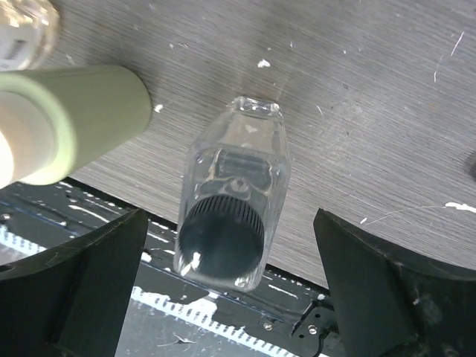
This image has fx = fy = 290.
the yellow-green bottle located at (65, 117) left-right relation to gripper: left
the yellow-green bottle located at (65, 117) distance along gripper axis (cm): 5
